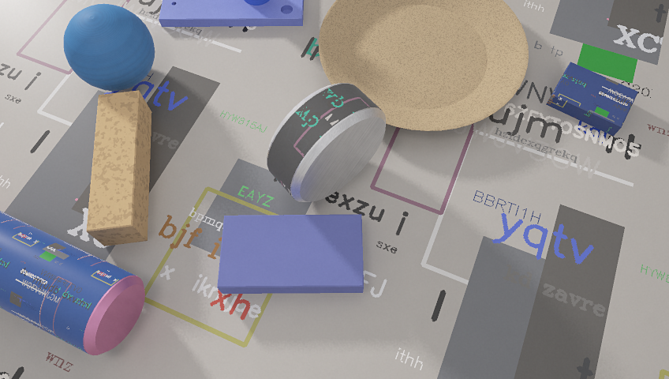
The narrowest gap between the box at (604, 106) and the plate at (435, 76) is 0.025 m.
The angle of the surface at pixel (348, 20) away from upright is 64 deg.
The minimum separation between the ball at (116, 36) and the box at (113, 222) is 0.009 m.
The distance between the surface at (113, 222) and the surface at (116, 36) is 0.140 m.
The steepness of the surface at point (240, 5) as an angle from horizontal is 0 deg.
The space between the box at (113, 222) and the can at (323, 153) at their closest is 0.095 m.
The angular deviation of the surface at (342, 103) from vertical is 74 deg.
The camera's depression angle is 64 deg.
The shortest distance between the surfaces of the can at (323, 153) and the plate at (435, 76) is 0.012 m.
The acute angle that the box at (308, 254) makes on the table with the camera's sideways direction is 0 deg.
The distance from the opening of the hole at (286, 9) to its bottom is 0.005 m.
